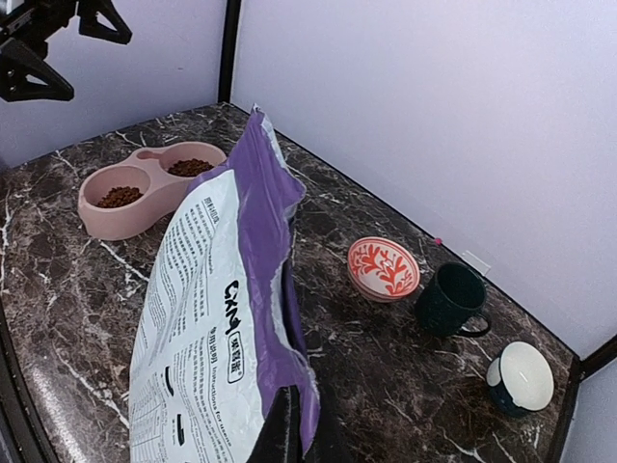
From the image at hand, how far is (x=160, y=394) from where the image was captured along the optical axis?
0.17 metres

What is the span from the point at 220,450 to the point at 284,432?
6.9cm

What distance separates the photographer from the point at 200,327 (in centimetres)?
15.8

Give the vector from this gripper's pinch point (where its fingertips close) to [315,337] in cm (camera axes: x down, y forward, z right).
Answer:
(8.9, 33.9, 2.2)

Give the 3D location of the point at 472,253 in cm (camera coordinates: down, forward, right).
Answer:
(4.2, 61.0, 35.4)

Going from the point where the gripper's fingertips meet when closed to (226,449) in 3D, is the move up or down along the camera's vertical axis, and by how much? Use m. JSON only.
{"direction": "down", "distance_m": 0.035}

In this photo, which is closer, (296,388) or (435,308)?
(296,388)

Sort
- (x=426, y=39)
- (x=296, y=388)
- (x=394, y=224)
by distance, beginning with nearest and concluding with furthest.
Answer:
(x=296, y=388) → (x=426, y=39) → (x=394, y=224)

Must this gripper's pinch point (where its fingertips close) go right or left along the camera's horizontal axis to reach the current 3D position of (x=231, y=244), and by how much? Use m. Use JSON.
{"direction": "left", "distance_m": 0.036}

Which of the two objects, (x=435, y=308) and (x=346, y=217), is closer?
(x=435, y=308)

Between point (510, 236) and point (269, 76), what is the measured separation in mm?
694

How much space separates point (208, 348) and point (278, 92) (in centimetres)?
78.9

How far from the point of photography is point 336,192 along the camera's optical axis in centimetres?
68.4

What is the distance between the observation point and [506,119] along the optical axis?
469 millimetres

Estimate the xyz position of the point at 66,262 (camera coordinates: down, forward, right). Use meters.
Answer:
(0.047, 0.427, -0.363)

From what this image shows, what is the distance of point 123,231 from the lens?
479 mm

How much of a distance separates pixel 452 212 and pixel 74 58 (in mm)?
901

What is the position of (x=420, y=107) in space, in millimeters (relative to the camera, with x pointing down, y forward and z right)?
(-239, 576, 234)

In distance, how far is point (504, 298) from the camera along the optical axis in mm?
547

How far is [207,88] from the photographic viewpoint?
0.91m

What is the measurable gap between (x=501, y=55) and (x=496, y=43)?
2.2 cm

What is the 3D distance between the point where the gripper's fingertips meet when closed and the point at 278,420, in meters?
0.02

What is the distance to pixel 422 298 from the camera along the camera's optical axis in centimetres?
46.3

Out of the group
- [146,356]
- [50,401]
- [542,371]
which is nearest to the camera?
[146,356]

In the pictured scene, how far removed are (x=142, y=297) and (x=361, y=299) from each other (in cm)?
32.1

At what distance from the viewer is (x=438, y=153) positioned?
58.8cm

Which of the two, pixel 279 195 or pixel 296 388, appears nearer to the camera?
pixel 296 388
